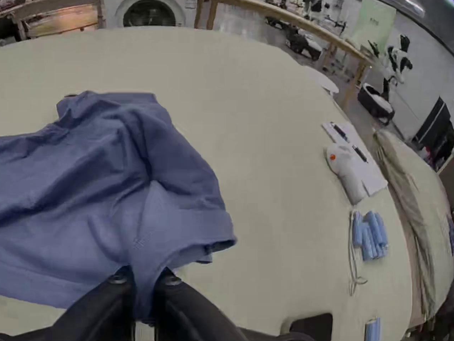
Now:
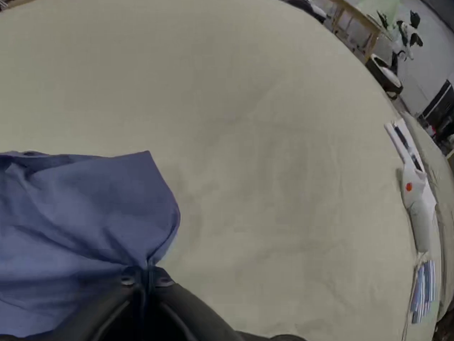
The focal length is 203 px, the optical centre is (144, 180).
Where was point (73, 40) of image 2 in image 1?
[108, 71]
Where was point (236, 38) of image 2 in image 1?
[207, 74]
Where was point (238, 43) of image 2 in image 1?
[206, 77]
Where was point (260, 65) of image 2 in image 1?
[216, 90]
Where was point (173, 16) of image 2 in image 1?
[169, 59]
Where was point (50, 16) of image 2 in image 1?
[88, 50]
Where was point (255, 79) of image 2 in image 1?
[210, 97]
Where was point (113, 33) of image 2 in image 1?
[132, 69]
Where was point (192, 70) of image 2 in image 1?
[174, 93]
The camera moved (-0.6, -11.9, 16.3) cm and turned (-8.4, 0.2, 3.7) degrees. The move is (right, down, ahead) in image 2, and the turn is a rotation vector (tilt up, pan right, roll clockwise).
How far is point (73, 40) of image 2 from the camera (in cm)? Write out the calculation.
Same point in image 1: (108, 71)
Lens distortion: too large to triangulate
Estimated depth ≈ 23.8 cm
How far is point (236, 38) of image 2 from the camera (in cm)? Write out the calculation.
Same point in image 1: (207, 74)
Lens distortion: too large to triangulate
Estimated depth ≈ 23.6 cm
